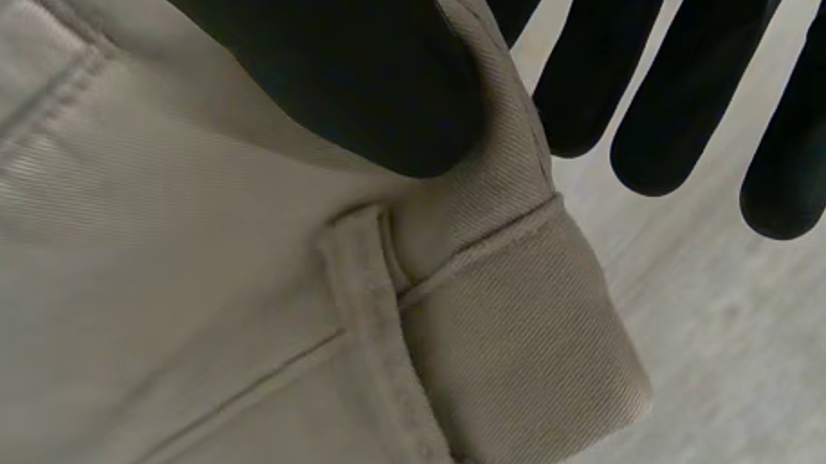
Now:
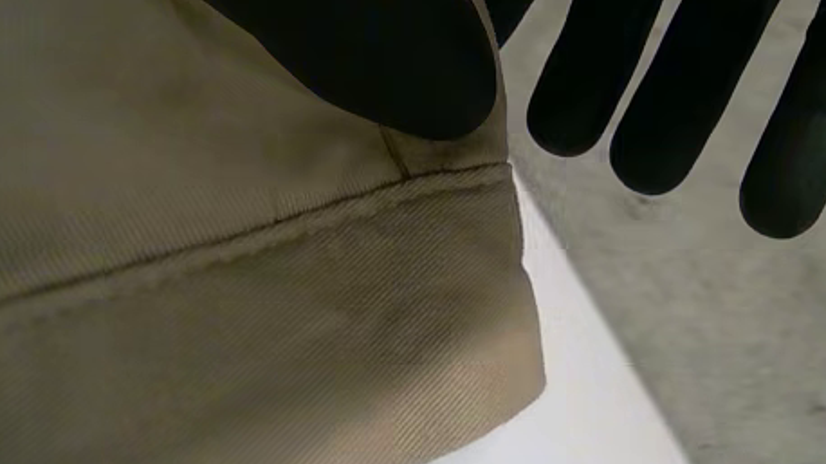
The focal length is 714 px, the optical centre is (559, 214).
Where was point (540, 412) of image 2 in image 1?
out of view
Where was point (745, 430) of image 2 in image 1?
out of view
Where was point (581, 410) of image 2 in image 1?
out of view
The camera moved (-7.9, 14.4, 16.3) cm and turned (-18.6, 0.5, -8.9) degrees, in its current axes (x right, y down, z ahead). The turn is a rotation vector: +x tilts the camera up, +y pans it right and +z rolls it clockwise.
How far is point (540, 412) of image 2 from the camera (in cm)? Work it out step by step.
Same point in image 1: out of view, so can't triangulate
Estimated depth ≈ 38.7 cm
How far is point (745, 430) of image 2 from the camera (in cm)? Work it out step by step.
Same point in image 1: out of view, so can't triangulate
Estimated depth ≈ 53.8 cm
